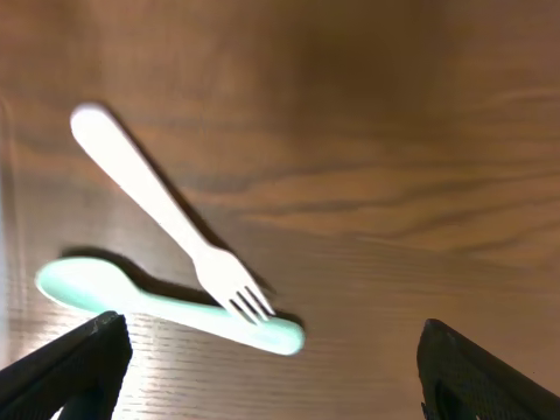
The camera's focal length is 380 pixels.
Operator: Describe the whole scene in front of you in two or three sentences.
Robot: I'm looking down at a brown wooden surface with visible grain. On the left side, a white fork lies with its tines over the handle of a pale mint-green spoon. My two dark gripper fingers show at the bottom edge, and the right side of the surface is clear.
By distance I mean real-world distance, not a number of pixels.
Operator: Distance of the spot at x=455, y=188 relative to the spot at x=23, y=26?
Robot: 270 mm.
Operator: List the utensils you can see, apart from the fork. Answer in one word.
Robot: Spoon
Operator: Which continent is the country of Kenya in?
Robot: Africa
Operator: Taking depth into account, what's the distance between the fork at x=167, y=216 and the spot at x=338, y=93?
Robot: 125 mm.
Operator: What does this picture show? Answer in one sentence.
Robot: A white fork and a pale mint-green spoon lie on a brown wooden surface, with two dark gripper fingers at the bottom of the view.
